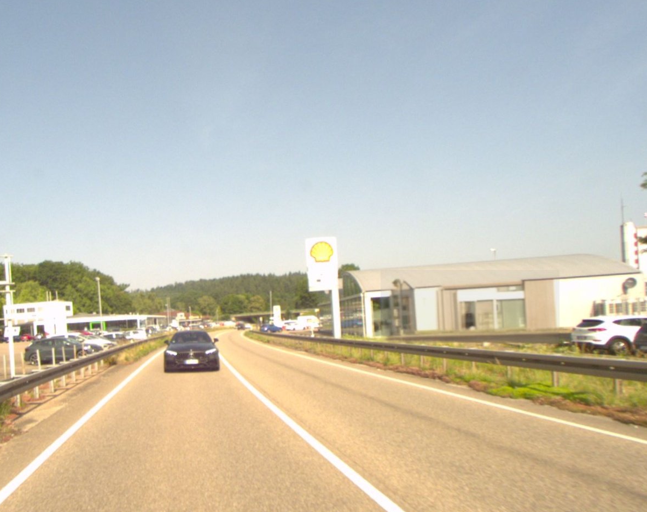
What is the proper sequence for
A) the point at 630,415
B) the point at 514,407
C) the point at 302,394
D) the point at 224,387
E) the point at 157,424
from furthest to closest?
1. the point at 224,387
2. the point at 302,394
3. the point at 514,407
4. the point at 630,415
5. the point at 157,424

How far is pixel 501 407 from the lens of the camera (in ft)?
34.0

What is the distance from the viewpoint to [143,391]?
39.6ft

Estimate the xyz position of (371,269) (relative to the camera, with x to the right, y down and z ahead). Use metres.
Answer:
(3.77, 1.52, 51.72)

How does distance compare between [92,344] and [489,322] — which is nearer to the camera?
[92,344]

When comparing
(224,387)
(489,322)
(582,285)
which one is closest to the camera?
(224,387)

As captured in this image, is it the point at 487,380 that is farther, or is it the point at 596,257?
the point at 596,257

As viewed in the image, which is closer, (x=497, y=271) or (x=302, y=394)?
(x=302, y=394)

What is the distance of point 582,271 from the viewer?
48.2 m

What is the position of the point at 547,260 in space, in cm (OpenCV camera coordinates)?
(1799, 95, 5131)

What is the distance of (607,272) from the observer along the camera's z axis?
4825cm

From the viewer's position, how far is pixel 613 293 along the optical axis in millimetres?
47614

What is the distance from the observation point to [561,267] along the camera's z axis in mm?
49258

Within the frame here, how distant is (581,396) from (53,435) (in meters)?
9.34

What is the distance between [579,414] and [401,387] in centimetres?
451

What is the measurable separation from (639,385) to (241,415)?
5.90m

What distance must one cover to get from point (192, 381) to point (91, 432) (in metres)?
7.25

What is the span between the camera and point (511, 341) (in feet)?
101

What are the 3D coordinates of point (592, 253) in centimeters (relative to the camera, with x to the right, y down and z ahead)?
(2235, 40, 5404)

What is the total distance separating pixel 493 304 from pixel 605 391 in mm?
25632

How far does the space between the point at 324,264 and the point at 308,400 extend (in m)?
23.7

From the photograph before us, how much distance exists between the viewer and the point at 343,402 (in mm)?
10651

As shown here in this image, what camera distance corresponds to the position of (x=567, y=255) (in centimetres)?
5377
